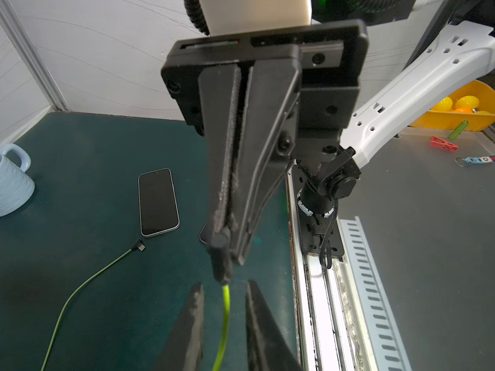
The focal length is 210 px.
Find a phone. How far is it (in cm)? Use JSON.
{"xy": [158, 203], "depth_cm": 43.6}
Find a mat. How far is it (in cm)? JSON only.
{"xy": [71, 149], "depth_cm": 54.9}
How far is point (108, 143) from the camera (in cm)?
56.3
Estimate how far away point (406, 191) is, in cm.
45.1
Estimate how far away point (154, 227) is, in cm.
39.9
